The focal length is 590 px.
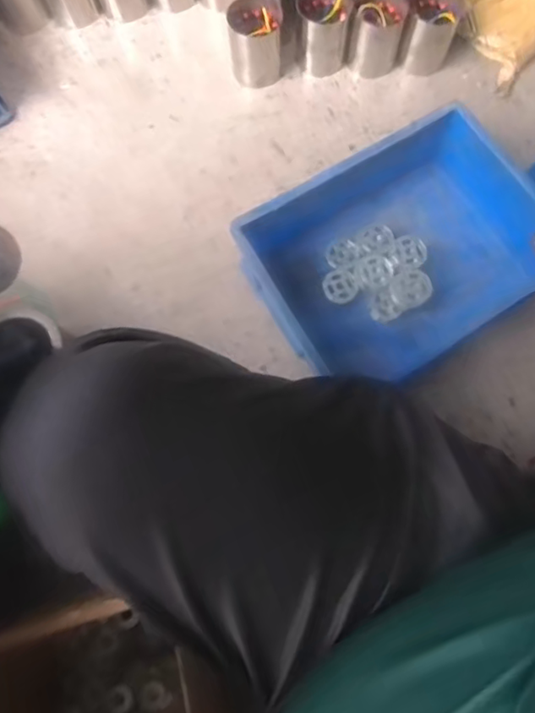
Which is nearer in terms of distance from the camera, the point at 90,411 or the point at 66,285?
the point at 90,411

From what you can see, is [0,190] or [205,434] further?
[0,190]

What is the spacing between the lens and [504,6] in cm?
90.9

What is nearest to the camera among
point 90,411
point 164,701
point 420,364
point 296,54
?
point 90,411

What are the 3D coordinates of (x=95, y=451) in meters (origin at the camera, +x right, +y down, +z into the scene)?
(-0.096, 0.050, 0.351)

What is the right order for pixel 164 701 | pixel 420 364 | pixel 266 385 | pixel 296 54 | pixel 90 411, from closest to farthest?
pixel 90 411, pixel 266 385, pixel 164 701, pixel 420 364, pixel 296 54

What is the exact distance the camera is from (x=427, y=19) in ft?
2.848

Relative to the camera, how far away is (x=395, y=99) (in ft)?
3.056

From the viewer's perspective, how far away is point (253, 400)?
1.329ft

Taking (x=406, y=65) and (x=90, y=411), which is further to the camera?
(x=406, y=65)

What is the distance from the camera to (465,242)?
0.878 metres

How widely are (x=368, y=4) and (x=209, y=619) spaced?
884 mm

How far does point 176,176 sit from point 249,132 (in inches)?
5.66

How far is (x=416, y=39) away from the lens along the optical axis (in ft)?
2.841

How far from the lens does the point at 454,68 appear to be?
933 mm

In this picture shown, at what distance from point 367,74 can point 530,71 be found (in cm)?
28.0

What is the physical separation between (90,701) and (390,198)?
75.0 cm

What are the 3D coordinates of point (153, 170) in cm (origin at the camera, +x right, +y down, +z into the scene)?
(-18.3, -30.4, 91.2)

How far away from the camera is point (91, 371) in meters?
0.359

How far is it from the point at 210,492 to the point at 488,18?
3.055ft

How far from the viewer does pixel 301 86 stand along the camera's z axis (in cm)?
92.9

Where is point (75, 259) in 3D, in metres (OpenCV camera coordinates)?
(-0.286, -0.151, 0.878)

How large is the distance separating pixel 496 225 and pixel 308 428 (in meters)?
0.601
